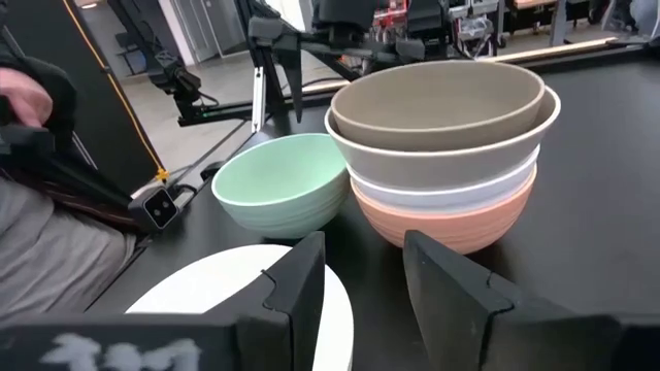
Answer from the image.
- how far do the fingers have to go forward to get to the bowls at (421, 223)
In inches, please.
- 3.3in
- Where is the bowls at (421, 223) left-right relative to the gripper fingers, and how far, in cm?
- right by 4.5cm
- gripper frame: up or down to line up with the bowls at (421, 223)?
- down
